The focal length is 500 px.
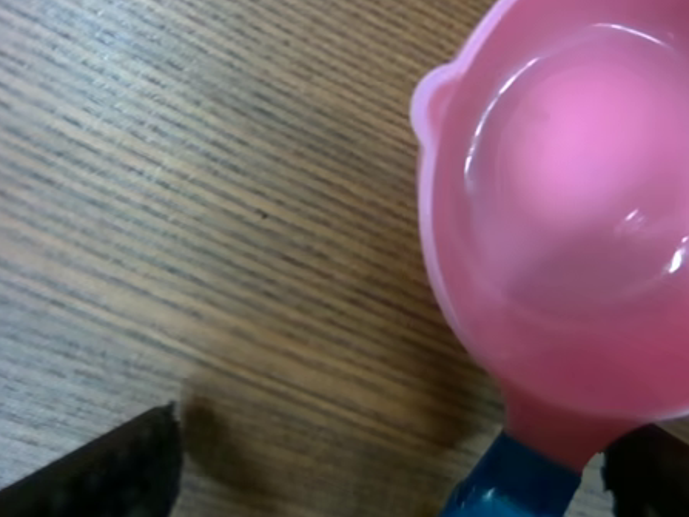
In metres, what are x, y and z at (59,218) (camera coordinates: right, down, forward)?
(-0.053, -0.008, 0.101)

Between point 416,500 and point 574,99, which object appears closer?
point 574,99

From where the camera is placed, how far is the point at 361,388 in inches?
4.14

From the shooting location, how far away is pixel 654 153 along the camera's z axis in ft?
0.275

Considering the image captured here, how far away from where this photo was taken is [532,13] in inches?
3.14

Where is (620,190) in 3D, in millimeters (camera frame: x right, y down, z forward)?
(50, -12, 85)

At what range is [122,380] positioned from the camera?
0.342 feet

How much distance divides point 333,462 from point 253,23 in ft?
0.294

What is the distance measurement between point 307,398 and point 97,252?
50mm

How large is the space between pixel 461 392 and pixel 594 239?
0.043 meters

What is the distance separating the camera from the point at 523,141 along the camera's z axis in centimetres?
8.6

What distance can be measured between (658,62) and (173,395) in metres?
0.111

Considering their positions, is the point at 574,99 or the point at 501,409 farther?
the point at 501,409

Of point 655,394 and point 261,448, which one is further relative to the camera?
point 261,448

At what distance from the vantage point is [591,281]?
87 mm

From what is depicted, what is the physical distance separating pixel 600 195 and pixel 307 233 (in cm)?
5.6

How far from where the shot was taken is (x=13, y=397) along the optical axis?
4.11 inches

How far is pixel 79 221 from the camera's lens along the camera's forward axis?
101 millimetres

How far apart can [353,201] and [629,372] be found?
2.35 inches

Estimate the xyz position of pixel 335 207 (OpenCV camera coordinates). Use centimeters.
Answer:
(-0.2, -1.0, 10.1)

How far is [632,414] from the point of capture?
0.076 metres
